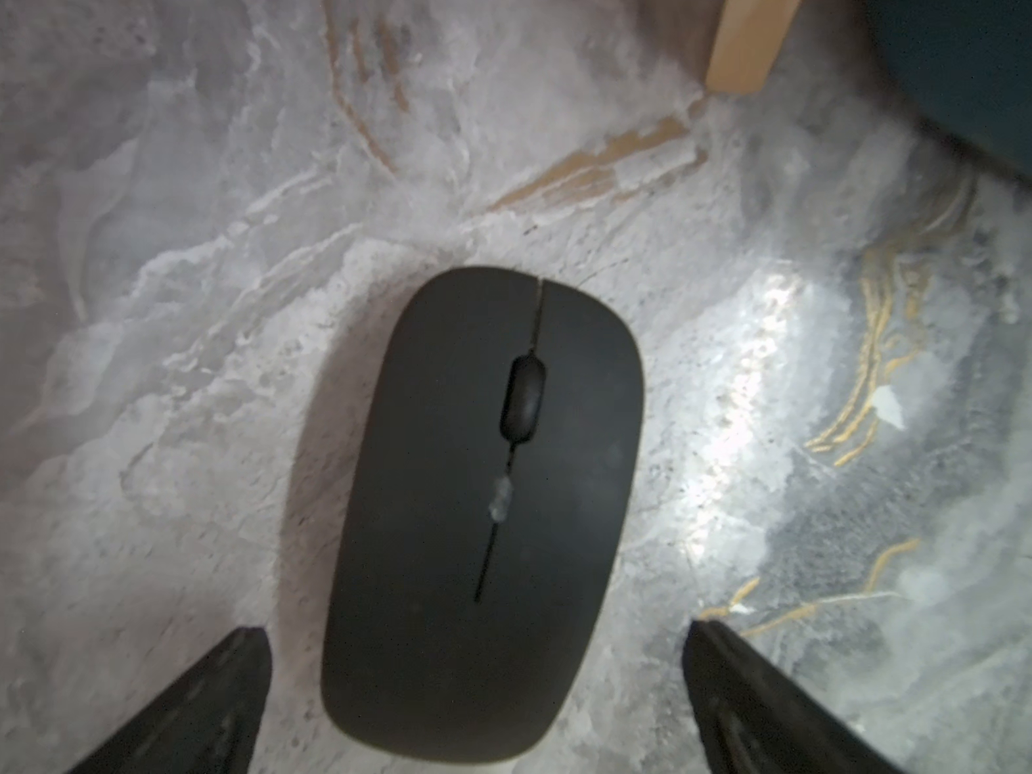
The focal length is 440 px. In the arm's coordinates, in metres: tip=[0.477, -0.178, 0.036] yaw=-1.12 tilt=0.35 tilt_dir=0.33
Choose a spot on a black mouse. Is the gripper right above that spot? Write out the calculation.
Black mouse: at (503, 424)
Where the gripper would land: (477, 632)
Gap right in the image ≈ 0.006 m
Gap up in the image ≈ 0.044 m
Image right, in the arm's axes = (cos(yaw), sin(yaw)) = (cos(-1.12), sin(-1.12)) = (0.436, -0.900)
Image up, in the arm's axes = (-sin(yaw), cos(yaw)) = (0.900, 0.436)
Move = gap right × image right + gap up × image up = 0.006 × (0.436, -0.900) + 0.044 × (0.900, 0.436) = (0.042, 0.014) m
Target = tip + move = (0.477, -0.178) + (0.042, 0.014) = (0.519, -0.164) m
Length of the move = √(0.042² + 0.014²) = 0.044 m
Lined up (within 0.02 m)? 0.044 ≥ 0.02, so no
